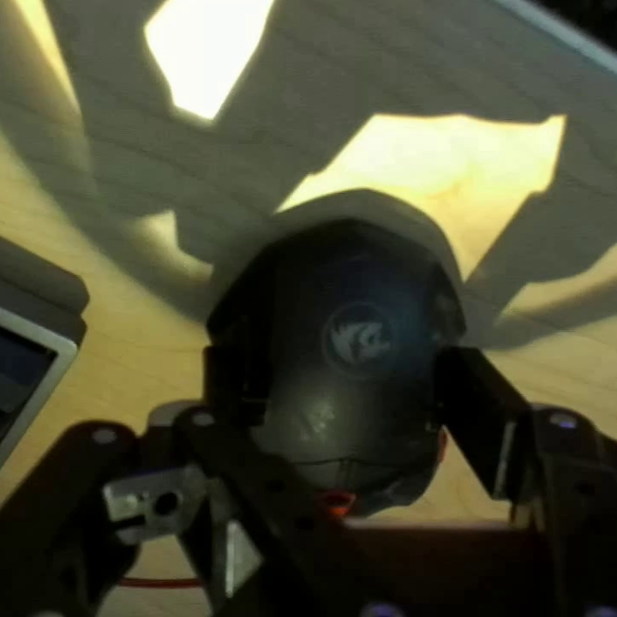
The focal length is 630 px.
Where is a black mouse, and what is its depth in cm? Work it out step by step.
Position in the image: (336, 320)
Edge pixels: (247, 268), (441, 429)
Span in the image = sqrt((441 - 247)^2 + (429 - 268)^2) = 252 px
Actual span ≈ 6.2 cm
Distance from the camera = focal length * actual span / span in the image = 630 * 6.2 / 252 = 15.5 cm
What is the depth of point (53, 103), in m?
0.148
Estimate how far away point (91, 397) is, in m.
0.212
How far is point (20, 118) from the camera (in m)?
0.151
